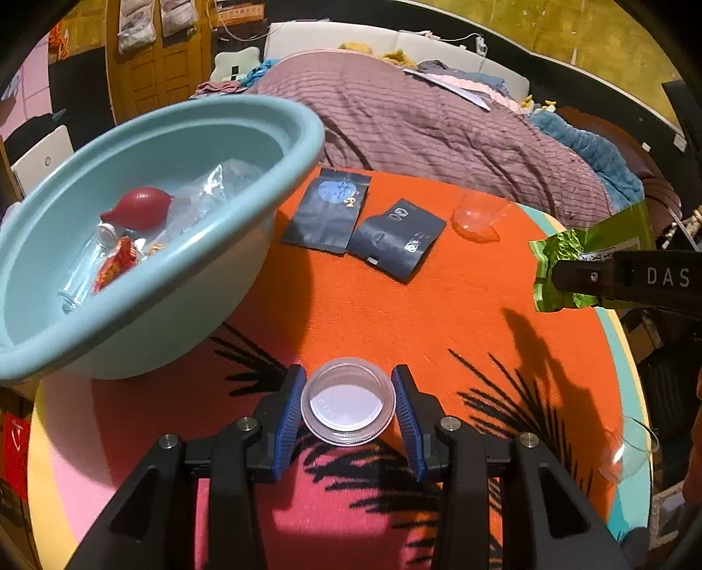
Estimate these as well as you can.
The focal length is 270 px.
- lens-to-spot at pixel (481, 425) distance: 0.13m
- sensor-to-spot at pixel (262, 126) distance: 0.17m
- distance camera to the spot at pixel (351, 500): 0.11m
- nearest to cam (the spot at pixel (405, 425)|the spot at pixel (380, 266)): The spot at pixel (405, 425)
